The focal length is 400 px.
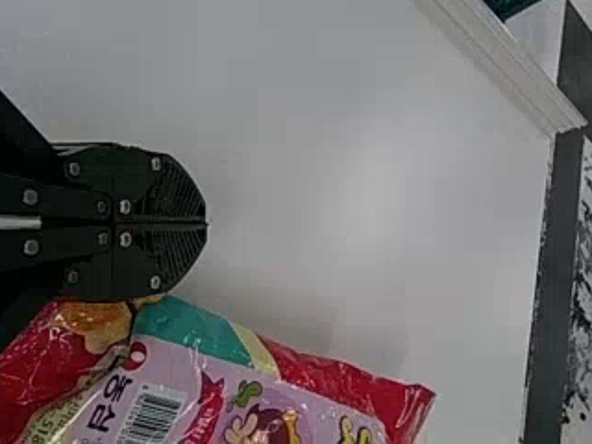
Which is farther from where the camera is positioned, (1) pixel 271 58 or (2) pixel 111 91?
(1) pixel 271 58

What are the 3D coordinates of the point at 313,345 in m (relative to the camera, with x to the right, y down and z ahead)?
(0.013, 0.088, 0.286)

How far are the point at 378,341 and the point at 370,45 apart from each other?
0.26 m

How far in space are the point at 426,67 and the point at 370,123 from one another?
0.344 ft

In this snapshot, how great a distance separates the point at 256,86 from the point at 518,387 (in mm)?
397

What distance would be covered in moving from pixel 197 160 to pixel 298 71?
0.367 ft

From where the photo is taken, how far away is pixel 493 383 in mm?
383

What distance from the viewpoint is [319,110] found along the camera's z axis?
1.033 feet

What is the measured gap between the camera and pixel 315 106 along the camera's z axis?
0.31m

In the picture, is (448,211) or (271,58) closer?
(271,58)

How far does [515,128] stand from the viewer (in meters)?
0.46

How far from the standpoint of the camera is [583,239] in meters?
2.10

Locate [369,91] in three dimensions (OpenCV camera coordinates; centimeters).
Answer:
(6.4, -11.4, 34.5)

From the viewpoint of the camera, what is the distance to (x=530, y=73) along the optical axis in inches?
17.07

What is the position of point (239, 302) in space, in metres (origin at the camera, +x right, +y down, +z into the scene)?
(-0.036, 0.052, 0.262)

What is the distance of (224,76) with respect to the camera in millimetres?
278

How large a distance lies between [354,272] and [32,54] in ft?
0.79

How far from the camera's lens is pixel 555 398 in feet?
5.83

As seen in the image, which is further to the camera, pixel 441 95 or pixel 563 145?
pixel 563 145

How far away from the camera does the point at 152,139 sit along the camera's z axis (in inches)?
9.80

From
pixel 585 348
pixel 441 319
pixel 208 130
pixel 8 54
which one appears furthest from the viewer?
pixel 585 348

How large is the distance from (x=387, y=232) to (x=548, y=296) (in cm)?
191.8

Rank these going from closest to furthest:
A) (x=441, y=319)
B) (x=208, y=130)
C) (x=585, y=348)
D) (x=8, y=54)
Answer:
(x=8, y=54), (x=208, y=130), (x=441, y=319), (x=585, y=348)
